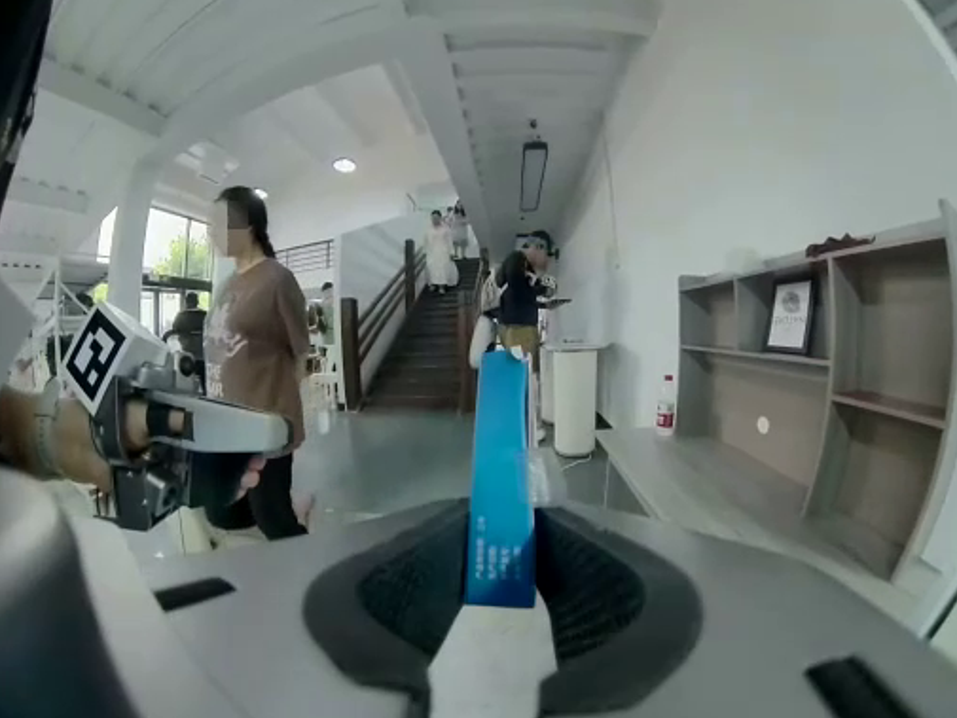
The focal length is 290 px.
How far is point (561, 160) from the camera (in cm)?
242.5
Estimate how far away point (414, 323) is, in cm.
438.5
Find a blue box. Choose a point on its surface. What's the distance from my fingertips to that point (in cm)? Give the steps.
Where the fingertips would meet: pixel (487, 498), depth ≈ 10.7 cm
Blue box: pixel (503, 470), depth ≈ 9.9 cm
Forward = object depth - fingertip depth = 9.9 - 10.7 = -0.8 cm
Right of the fingertips ≈ 0.6 cm
Down from the fingertips ≈ -1.5 cm
Straight-line distance = √(forward² + right² + down²) = √((-0.8)² + 0.6² + (-1.5)²) = 1.8 cm
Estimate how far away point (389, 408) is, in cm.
309.3
